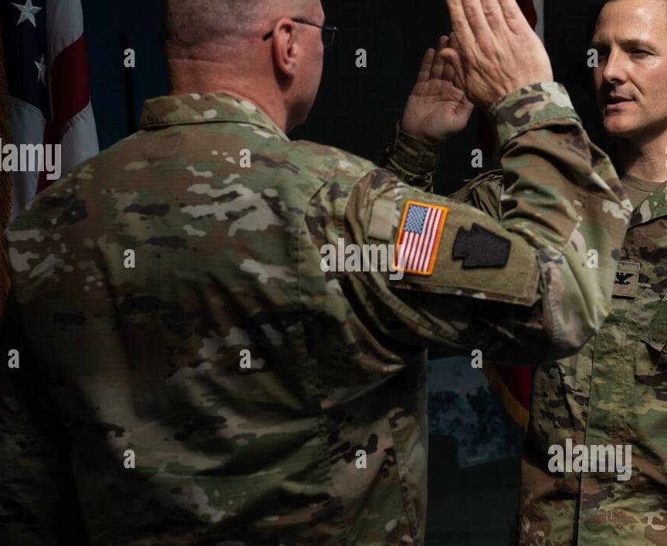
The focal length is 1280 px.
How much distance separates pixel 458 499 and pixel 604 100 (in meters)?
2.10

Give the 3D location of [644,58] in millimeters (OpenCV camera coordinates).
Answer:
(568, -391, 2329)

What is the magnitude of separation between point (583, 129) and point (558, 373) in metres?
0.91

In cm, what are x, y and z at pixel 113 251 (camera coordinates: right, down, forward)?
(-26, -3, 149)

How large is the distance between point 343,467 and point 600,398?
905 millimetres

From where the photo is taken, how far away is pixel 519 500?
2380 mm

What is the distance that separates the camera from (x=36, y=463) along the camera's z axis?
1.65 meters

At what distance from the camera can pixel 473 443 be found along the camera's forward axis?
4.19 metres

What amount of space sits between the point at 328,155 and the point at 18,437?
0.55 meters

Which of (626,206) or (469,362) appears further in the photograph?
(469,362)

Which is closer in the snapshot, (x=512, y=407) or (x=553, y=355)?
(x=553, y=355)

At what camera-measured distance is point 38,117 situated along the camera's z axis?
2.71m

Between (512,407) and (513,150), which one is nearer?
(513,150)

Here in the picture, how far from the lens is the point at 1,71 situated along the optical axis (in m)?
2.66

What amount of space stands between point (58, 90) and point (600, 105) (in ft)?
3.82

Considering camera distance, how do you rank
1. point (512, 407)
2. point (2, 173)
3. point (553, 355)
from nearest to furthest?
point (553, 355) → point (2, 173) → point (512, 407)

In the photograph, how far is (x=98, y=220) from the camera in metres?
1.50

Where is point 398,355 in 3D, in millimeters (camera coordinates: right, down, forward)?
(75, 95, 1477)

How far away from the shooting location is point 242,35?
1558mm

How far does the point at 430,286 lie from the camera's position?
141 cm

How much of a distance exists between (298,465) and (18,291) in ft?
1.31

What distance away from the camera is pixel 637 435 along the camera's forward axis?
7.37 feet

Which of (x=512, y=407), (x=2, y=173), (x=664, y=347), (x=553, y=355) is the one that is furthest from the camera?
(x=512, y=407)
